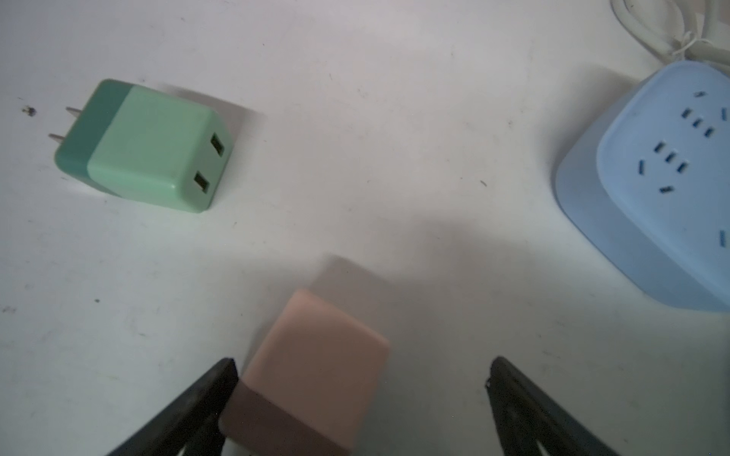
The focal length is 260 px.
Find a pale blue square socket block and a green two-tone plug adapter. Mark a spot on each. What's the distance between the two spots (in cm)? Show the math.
Pale blue square socket block: pixel (651, 178), depth ~ 11.5 cm
Green two-tone plug adapter: pixel (145, 150), depth ~ 9.8 cm
Offset across the image ~ 21.3 cm
Depth offset = 11.5 - 9.8 = 1.7 cm
Total distance = sqrt(offset across the image**2 + depth offset**2) = sqrt(21.3**2 + 1.7**2) = 21.4 cm
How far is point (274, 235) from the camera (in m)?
0.12
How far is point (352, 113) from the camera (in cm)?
14.2
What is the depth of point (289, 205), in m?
0.12
